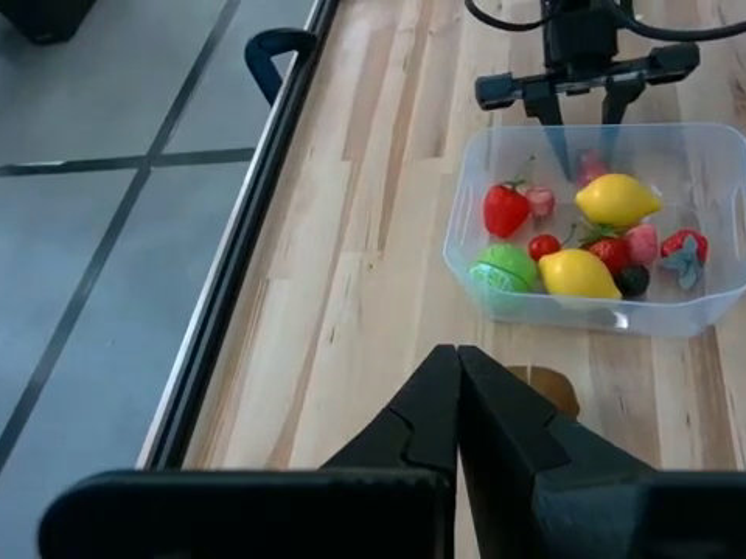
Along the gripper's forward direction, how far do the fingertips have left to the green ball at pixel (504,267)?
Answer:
In the pointing direction, the distance still to close between the jaws and the green ball at pixel (504,267) is 27.4 centimeters.
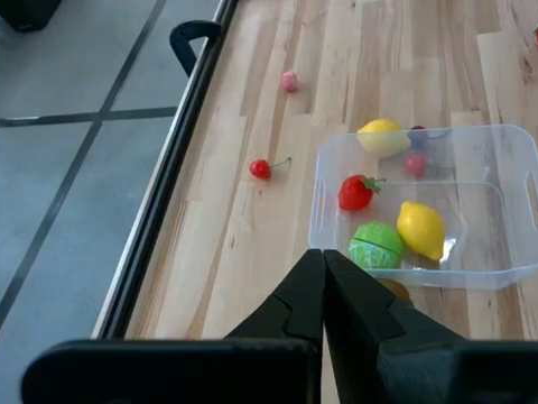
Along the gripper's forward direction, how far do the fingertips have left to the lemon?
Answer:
In the pointing direction, the distance still to close between the jaws and the lemon is 22.9 centimeters.
